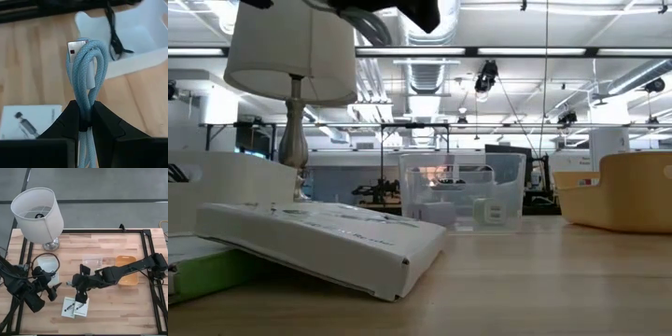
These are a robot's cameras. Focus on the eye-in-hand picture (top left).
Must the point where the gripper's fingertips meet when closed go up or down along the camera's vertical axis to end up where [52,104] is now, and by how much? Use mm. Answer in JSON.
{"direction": "down", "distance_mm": 25}

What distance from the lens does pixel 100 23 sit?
36.2cm

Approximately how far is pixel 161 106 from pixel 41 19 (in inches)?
14.49

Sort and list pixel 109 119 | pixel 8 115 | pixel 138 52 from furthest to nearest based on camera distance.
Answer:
pixel 138 52, pixel 8 115, pixel 109 119

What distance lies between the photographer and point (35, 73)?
34.4 centimetres

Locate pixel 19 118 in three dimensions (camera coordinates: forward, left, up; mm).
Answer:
(285, 124, -66)

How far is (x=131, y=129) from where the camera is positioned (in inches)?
2.66

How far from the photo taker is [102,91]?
12.92 inches

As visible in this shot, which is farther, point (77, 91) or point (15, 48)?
point (15, 48)

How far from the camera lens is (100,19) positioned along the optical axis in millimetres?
359

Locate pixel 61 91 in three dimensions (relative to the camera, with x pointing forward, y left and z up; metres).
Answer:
(0.326, 0.050, -0.016)

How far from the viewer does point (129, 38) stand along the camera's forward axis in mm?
384

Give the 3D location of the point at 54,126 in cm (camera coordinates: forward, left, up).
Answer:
(6.7, 1.3, -1.9)

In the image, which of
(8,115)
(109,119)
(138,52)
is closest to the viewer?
(109,119)

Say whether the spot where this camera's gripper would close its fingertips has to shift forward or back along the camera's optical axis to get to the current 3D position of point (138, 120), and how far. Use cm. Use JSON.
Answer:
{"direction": "forward", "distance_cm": 19.3}

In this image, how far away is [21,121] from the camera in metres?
0.282

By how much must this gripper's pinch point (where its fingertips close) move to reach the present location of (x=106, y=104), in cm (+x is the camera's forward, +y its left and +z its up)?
(20.6, -4.3, -2.4)

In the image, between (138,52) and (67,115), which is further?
(138,52)

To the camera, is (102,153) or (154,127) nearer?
(102,153)

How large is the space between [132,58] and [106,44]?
0.353ft

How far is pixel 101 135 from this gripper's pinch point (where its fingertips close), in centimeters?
2.9

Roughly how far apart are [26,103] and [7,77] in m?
0.084

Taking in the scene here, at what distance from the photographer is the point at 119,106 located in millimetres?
314

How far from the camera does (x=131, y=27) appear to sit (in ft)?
1.282

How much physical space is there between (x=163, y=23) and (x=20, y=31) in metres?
0.350

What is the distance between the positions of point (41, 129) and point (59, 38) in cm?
23.4

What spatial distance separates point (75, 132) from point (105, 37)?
340 mm
